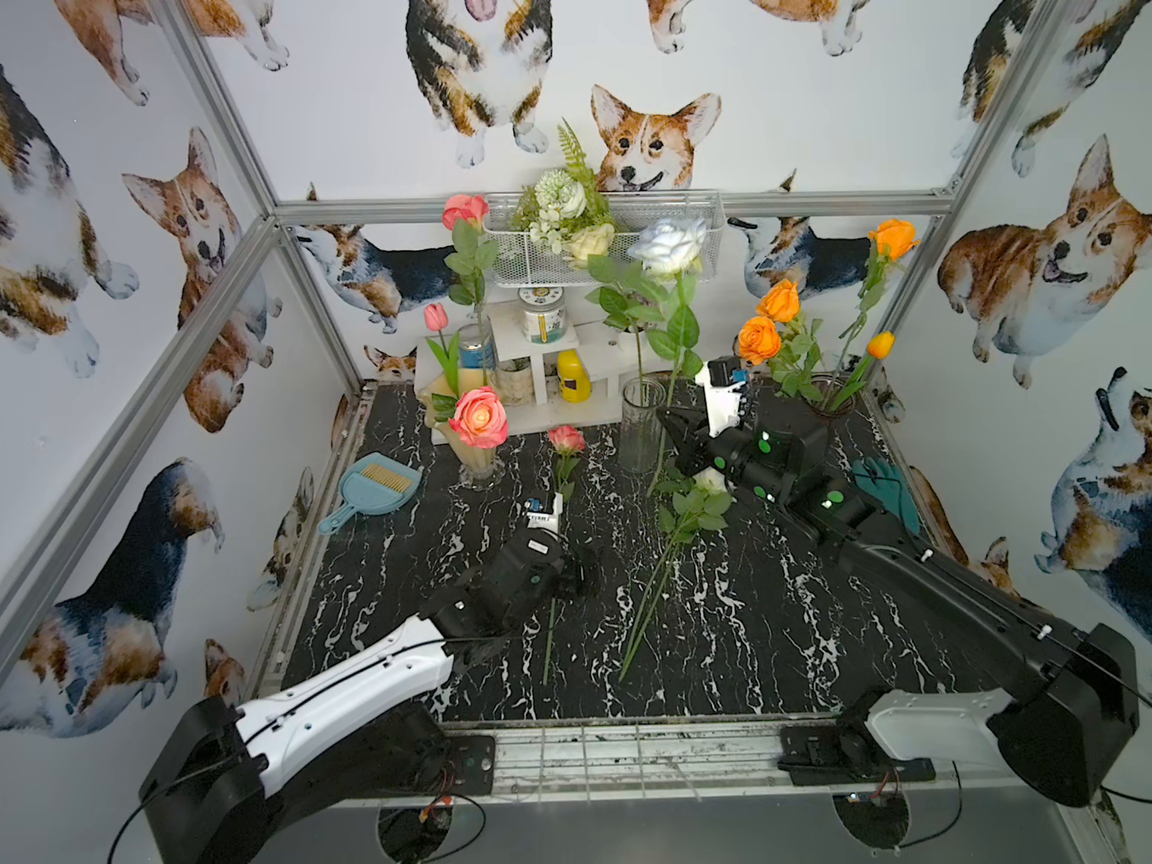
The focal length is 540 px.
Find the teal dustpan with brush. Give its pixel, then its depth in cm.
(379, 482), 105.1 cm
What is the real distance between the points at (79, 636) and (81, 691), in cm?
6.0
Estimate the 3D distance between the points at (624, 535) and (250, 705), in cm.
64.2
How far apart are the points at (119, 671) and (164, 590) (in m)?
0.101
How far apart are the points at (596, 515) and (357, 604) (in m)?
0.439
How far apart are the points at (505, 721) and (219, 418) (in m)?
0.624
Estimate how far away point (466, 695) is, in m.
0.814
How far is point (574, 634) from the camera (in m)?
0.873
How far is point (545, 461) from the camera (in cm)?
109.7
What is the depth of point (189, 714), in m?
0.428
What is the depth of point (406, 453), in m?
1.118
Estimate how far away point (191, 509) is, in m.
0.747
